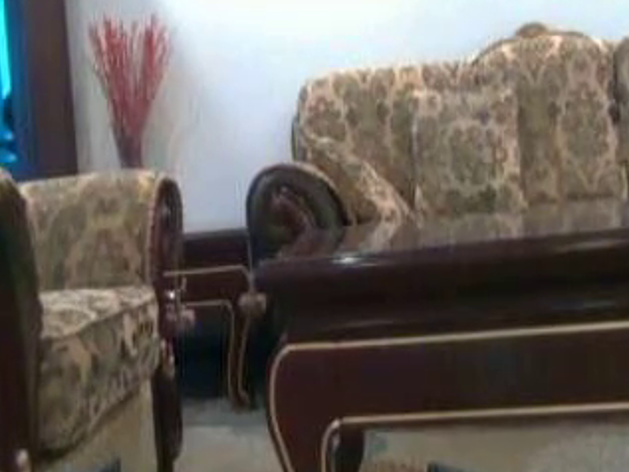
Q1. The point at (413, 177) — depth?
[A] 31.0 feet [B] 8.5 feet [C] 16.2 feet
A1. B

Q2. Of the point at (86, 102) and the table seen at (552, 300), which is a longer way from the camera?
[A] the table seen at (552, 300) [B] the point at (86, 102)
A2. B

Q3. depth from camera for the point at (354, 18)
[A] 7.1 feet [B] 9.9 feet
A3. B

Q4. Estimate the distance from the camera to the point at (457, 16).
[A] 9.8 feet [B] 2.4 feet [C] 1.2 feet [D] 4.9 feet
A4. A

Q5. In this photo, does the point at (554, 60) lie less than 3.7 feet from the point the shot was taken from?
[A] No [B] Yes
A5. A

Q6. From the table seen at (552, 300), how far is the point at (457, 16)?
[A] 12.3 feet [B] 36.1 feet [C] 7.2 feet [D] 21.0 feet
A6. C

